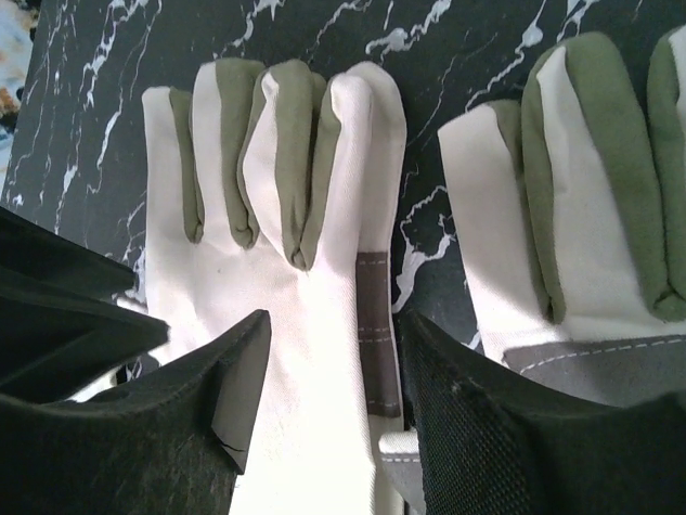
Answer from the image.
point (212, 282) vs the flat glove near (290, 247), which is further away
Point (212, 282), it's more distant.
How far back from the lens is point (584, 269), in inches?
Roughly 5.5 inches.
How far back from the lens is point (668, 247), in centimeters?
Maybe 12.7 centimeters.
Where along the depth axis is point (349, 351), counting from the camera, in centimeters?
Its depth is about 17.3 centimeters.
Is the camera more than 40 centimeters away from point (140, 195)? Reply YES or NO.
NO
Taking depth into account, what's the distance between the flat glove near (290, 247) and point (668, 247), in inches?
5.3 inches
